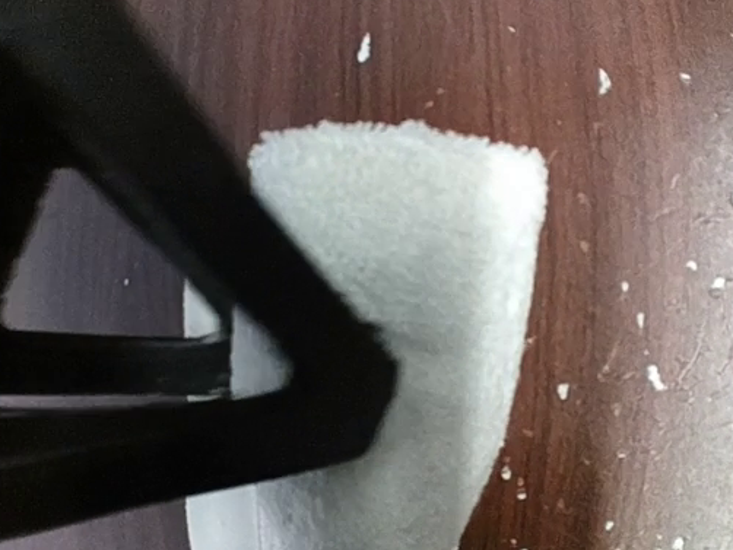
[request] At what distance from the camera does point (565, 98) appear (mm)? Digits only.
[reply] 104
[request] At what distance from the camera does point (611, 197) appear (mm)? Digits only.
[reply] 99
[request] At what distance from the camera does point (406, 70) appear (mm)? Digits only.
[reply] 122
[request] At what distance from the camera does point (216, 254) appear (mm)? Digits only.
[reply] 51
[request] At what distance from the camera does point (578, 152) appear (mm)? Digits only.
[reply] 102
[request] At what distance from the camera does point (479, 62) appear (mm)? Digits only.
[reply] 114
